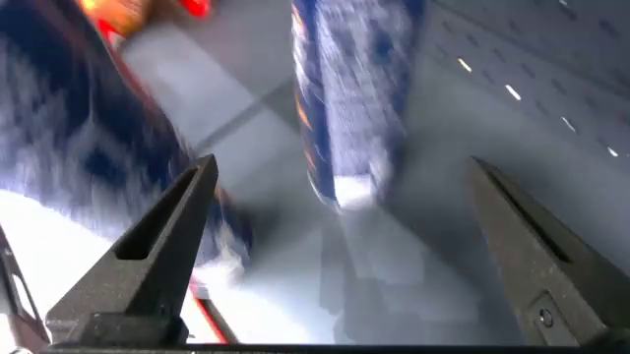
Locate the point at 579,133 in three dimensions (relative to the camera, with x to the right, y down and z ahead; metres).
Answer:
(0.208, -0.034, 0.250)

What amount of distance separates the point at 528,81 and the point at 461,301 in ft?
0.593

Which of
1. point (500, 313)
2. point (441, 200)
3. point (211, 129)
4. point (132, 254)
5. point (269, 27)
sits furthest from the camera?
point (269, 27)

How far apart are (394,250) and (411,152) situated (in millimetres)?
83

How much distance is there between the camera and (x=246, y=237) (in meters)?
0.238

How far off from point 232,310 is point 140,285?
162 millimetres

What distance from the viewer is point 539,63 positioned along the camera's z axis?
0.795 feet

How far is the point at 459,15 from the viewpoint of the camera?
26.6cm

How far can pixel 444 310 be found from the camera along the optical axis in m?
0.205

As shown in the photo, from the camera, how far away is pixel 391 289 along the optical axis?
0.701ft

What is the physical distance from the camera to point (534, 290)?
0.083 metres

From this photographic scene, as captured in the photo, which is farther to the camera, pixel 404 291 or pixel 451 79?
pixel 451 79

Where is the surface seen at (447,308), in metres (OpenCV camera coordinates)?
(0.086, 0.084, 0.205)

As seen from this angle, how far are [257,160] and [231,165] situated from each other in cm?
2.2

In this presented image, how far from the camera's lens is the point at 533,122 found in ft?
0.881

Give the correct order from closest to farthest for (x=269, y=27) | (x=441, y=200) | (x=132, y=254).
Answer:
(x=132, y=254), (x=441, y=200), (x=269, y=27)

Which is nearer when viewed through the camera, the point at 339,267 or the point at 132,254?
the point at 132,254

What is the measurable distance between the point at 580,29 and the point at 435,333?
219mm

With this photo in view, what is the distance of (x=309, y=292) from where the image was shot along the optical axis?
0.711ft

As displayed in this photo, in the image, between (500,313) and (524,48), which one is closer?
(500,313)

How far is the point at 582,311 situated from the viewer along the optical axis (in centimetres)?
6.7

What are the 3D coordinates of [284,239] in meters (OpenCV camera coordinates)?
(-0.020, 0.045, 0.236)

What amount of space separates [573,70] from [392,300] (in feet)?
0.678
